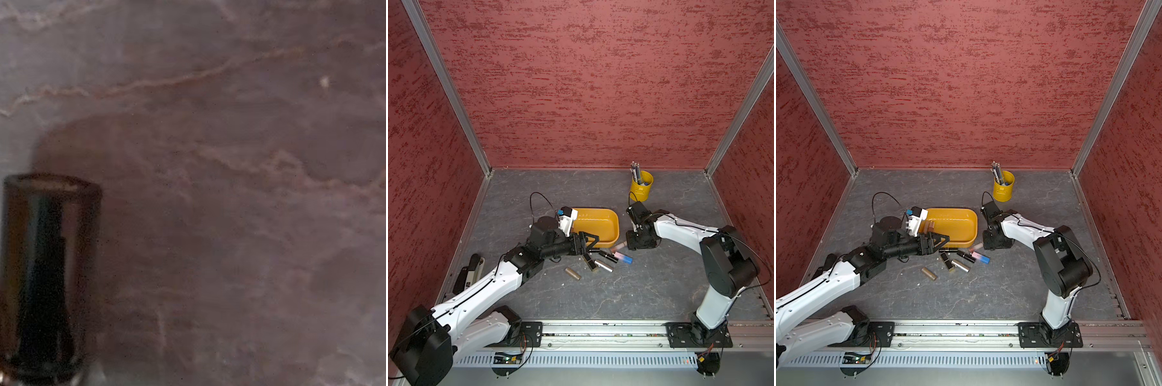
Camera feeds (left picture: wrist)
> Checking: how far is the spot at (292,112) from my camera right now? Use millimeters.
99 millimeters
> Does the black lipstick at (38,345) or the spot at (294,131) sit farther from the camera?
The spot at (294,131)
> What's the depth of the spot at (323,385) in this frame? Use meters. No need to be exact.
0.12 meters
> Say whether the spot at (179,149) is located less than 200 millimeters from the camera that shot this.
Yes
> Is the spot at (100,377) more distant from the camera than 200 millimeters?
No
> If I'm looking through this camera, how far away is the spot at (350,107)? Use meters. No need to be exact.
0.10 meters
